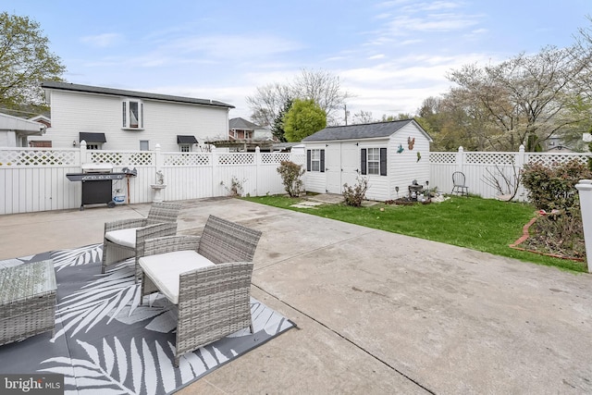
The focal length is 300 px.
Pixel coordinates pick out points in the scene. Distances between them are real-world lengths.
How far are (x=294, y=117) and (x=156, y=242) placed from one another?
23368 mm

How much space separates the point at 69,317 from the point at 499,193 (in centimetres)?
1153

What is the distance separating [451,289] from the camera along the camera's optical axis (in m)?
3.25

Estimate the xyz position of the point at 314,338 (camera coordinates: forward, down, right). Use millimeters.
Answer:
(2338, 1092, 140)

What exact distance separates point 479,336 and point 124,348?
2686mm

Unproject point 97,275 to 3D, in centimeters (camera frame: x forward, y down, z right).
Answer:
(348, 90, -229)

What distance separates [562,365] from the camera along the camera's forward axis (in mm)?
2031

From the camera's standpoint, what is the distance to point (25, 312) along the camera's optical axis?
83.7 inches

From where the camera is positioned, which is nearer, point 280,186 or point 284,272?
point 284,272

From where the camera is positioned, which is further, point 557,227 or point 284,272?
point 557,227

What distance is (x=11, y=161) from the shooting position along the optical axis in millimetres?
7379

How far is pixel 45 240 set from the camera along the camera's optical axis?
5.00m

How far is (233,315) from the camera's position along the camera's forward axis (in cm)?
226

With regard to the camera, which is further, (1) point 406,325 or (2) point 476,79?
(2) point 476,79

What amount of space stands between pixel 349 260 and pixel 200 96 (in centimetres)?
2127

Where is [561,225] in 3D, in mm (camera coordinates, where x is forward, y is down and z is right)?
(5113, 471, 4502)

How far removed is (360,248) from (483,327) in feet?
7.60

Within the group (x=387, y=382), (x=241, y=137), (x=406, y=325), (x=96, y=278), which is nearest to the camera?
(x=387, y=382)

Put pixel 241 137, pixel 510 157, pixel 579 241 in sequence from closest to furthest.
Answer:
pixel 579 241 < pixel 510 157 < pixel 241 137

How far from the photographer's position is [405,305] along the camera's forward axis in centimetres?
287

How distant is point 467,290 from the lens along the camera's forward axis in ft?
10.5

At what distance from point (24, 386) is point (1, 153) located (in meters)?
8.09

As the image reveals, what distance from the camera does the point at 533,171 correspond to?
20.0 ft
